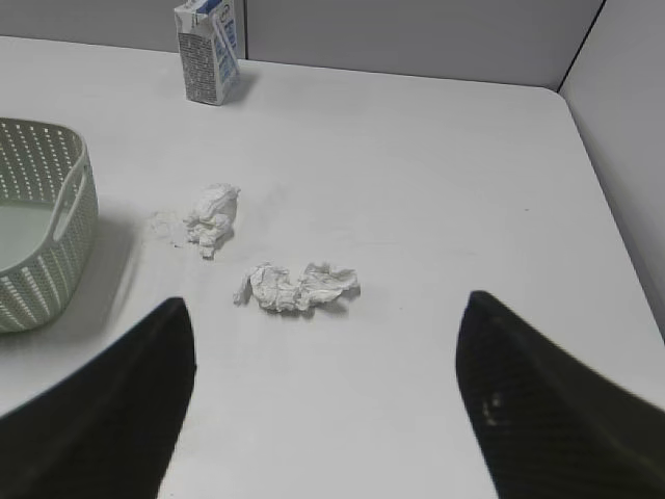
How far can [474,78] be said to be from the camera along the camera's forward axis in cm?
63.1

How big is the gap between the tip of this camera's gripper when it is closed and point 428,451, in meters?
0.257

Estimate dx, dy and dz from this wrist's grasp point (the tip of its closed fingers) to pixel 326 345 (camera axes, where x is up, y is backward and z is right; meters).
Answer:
(-0.061, -0.262, -0.005)

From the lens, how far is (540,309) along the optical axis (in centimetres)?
42.0

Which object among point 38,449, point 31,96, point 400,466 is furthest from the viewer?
point 31,96

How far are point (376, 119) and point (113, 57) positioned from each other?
0.320m

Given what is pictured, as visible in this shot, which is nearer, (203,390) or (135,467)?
(135,467)

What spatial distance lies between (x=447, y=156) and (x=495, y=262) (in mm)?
140

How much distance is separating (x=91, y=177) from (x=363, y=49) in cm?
35.8

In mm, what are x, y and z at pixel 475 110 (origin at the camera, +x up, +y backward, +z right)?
(139, -593, 163)

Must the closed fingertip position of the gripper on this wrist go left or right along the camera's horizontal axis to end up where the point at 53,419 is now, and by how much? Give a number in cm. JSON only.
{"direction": "left", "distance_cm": 3.8}

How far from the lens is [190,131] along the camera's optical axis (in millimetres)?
532

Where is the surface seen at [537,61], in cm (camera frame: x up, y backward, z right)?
(20.0, -61.0, 24.1)

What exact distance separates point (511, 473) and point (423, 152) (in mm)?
465

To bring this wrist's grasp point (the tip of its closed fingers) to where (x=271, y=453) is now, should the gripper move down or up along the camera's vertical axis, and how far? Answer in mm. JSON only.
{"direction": "down", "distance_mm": 119}

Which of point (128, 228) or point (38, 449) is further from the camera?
point (128, 228)

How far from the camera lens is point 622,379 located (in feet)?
1.262

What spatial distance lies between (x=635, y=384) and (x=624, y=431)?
377mm

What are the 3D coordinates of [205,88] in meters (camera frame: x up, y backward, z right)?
(0.152, -0.550, -0.139)

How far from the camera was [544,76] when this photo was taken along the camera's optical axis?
62.3 cm

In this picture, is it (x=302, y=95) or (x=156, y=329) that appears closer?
(x=156, y=329)

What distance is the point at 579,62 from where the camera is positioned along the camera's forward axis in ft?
1.963

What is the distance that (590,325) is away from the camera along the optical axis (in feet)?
1.355

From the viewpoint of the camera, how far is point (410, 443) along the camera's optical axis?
1.122 ft

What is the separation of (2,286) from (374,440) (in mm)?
253

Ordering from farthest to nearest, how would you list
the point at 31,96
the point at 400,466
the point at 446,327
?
the point at 31,96 → the point at 446,327 → the point at 400,466

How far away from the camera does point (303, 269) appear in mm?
426
